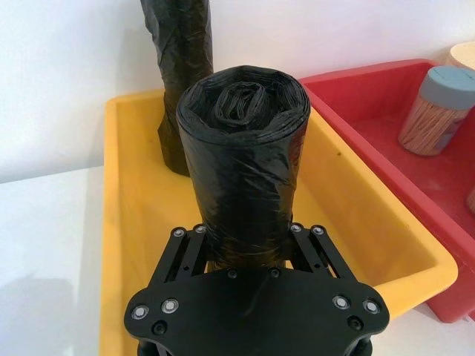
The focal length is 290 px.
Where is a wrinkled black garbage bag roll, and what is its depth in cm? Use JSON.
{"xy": [243, 116], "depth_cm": 10.9}
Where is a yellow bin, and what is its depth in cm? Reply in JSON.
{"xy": [393, 255], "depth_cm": 18.7}
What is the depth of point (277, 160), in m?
0.095
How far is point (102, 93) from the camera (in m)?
0.273
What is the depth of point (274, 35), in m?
0.276
